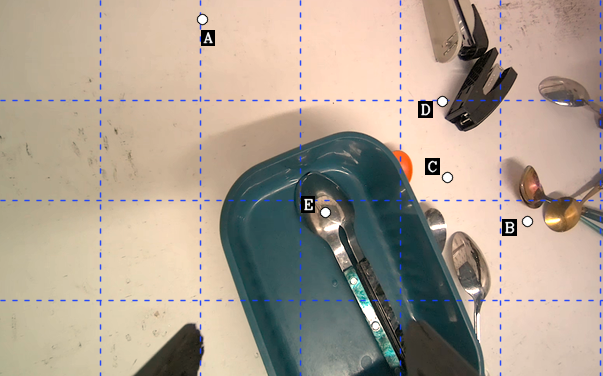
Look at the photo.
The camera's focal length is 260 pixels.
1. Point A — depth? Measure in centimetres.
29.7
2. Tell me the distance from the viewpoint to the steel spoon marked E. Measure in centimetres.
26.1
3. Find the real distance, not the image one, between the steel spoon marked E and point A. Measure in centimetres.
24.5
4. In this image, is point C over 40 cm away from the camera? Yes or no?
No
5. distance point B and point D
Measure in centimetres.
17.8
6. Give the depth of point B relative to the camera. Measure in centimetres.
32.3
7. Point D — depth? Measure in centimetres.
33.3
